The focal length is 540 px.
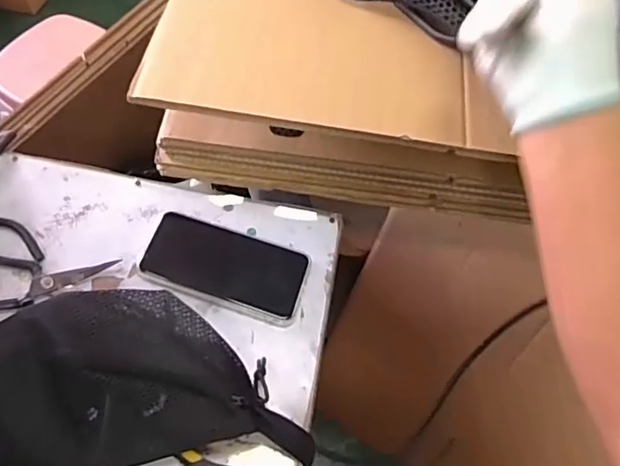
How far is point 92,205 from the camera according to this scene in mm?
570

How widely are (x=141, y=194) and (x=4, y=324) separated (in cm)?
19.0

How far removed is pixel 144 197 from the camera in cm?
57.8

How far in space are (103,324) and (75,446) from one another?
91 millimetres

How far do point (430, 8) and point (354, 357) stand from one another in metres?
0.774

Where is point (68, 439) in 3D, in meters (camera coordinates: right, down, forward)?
(-0.183, 0.155, 0.405)

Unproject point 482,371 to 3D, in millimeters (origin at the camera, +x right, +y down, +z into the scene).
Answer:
(313, 252, 1118)

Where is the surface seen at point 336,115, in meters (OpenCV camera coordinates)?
(0.022, -0.106, 0.484)

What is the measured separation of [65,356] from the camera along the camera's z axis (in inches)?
15.25

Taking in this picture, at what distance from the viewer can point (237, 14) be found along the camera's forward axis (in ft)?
1.750

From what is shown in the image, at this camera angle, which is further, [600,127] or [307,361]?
[307,361]

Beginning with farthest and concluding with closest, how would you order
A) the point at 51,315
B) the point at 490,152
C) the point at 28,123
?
the point at 28,123 → the point at 490,152 → the point at 51,315

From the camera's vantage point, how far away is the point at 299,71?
50.6 cm

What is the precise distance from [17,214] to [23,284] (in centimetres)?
8.3

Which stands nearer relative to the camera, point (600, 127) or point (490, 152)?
point (600, 127)

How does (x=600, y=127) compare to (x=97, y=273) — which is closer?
(x=600, y=127)

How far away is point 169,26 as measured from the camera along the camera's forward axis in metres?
0.519

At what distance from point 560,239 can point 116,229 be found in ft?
1.326

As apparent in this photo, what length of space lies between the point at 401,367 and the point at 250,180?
0.676 m

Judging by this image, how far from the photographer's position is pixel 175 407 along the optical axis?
0.461 m

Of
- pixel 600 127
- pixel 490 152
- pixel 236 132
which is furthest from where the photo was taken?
pixel 236 132

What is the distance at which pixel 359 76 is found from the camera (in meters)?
0.504

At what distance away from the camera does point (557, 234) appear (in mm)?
418
